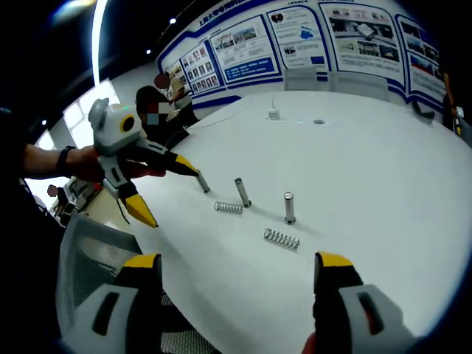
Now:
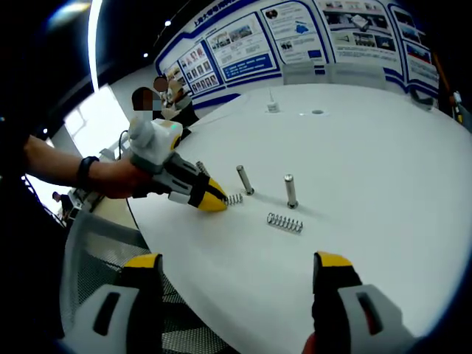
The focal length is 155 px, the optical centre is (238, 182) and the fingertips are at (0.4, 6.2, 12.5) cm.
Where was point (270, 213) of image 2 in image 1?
[267, 228]
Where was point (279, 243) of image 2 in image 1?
[276, 259]
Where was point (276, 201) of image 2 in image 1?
[273, 216]
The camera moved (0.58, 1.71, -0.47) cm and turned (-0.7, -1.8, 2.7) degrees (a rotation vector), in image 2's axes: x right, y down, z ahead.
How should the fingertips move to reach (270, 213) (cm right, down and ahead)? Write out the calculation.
In image 1: (267, 228)
Lens distortion: too large to triangulate
Estimated depth ≈ 21.8 cm
Right of the camera ≈ 4.6 cm
Down from the camera ≈ 4.5 cm
Offset = (right, down, depth) - fingertips = (4.6, 4.5, 21.8) - (0.4, 6.2, 12.5) = (4.2, -1.7, 9.3) cm
Is that point where the fingertips would close? no
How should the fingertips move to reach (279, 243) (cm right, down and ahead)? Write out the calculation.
In image 1: (276, 259)
Lens distortion: too large to triangulate
Estimated depth ≈ 18.9 cm
Right of the camera ≈ 5.4 cm
Down from the camera ≈ 8.1 cm
Offset = (right, down, depth) - fingertips = (5.4, 8.1, 18.9) - (0.4, 6.2, 12.5) = (5.0, 1.9, 6.4) cm
Is that point where the fingertips would close? no
